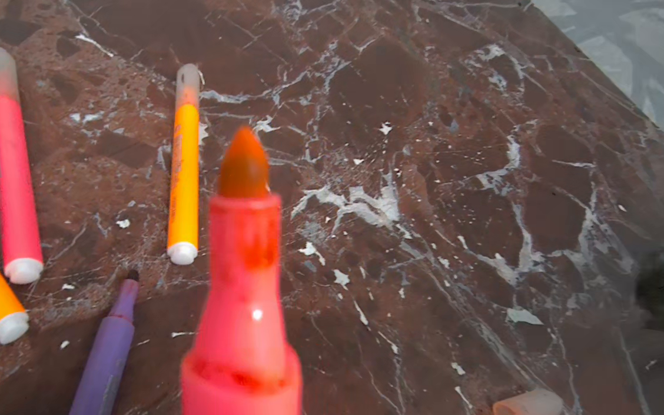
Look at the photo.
Compute the norm of the vector from the spot at pixel (364, 261) to the uncapped red-pink pen at (241, 385).
Around 21.5 cm
Of the uncapped red-pink pen at (241, 385) and the spot at pixel (92, 324), which is a longer way from the camera?
The spot at pixel (92, 324)
Looking at this photo, what's the depth of the spot at pixel (335, 144)?
Around 30.2 cm
Which is the more faraway one, the spot at pixel (76, 355) or the spot at pixel (364, 261)?
The spot at pixel (364, 261)
Between the spot at pixel (6, 5) and the spot at pixel (76, 355), how far is it?
Around 22.6 cm
